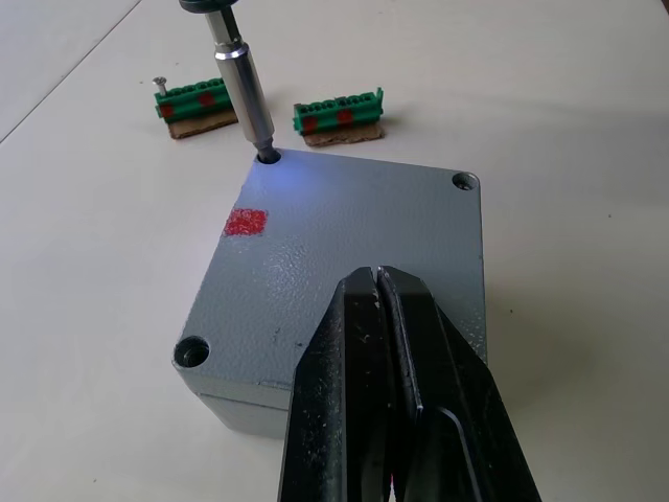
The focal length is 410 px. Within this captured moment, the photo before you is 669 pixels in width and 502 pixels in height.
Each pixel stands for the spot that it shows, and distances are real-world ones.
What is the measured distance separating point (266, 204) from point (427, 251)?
48mm

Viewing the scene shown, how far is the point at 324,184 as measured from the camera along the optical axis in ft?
0.413

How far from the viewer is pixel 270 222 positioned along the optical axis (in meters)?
0.117

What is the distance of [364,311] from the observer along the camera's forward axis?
3.11 inches

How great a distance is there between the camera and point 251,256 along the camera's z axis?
0.364 ft

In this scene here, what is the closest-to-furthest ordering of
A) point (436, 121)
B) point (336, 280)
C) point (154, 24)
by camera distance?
point (336, 280) → point (436, 121) → point (154, 24)

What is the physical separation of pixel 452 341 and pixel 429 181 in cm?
6.8

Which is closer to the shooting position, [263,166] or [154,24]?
[263,166]

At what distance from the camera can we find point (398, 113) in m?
0.228

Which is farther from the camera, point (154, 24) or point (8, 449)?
point (154, 24)

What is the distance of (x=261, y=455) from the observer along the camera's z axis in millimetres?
127

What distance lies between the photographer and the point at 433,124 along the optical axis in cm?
22.3

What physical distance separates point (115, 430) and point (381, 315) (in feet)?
0.337

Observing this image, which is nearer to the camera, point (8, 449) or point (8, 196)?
point (8, 449)

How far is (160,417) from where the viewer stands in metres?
0.132

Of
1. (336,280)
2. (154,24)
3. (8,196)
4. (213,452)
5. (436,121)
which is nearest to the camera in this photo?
(336,280)

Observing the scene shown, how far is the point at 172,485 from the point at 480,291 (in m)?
0.105

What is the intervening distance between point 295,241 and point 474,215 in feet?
0.171

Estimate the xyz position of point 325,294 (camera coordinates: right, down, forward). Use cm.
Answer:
(-0.3, 1.1, 10.4)

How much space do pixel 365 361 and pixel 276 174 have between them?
0.079 m

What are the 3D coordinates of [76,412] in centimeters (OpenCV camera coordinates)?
(-8.4, 5.2, 13.0)

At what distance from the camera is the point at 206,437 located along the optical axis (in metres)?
0.130

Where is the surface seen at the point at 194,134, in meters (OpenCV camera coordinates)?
(-0.073, -0.061, 0.211)
